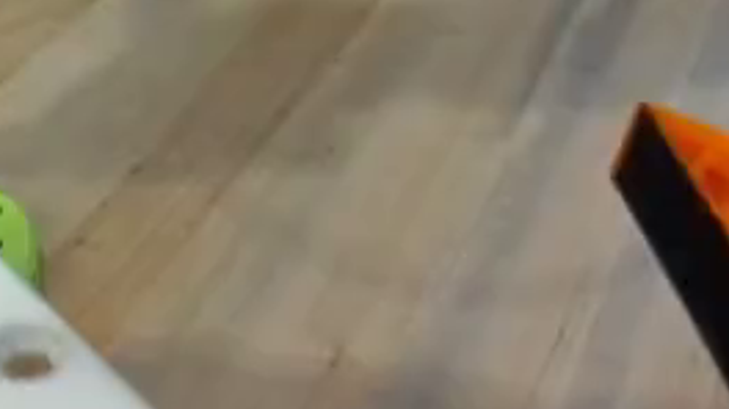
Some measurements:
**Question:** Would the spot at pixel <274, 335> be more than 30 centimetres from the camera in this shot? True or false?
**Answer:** True

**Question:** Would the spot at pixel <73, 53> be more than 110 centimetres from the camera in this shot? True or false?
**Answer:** False

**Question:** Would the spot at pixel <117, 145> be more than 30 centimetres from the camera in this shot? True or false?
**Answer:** True

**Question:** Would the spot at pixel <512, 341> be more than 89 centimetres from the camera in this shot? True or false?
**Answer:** False

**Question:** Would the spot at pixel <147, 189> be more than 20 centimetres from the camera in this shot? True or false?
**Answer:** True

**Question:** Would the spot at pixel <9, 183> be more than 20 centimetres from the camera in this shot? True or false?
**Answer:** True

